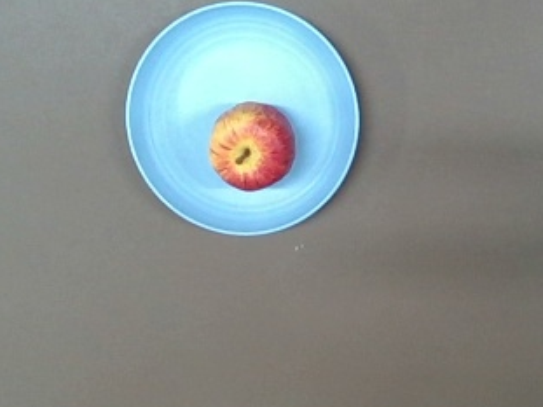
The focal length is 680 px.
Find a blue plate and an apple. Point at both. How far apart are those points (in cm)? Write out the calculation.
Blue plate: pixel (226, 53), depth ≈ 58.3 cm
Apple: pixel (254, 135), depth ≈ 54.1 cm
Offset in the image plane ≈ 8.1 cm
Depth offset = 58.3 - 54.1 = 4.2 cm
Straight-line distance = √(offset in the image plane² + depth offset²) = √(8.1² + 4.2²) = 9.1 cm
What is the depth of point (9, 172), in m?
0.613
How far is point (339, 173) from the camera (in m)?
0.590
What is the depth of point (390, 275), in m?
0.635
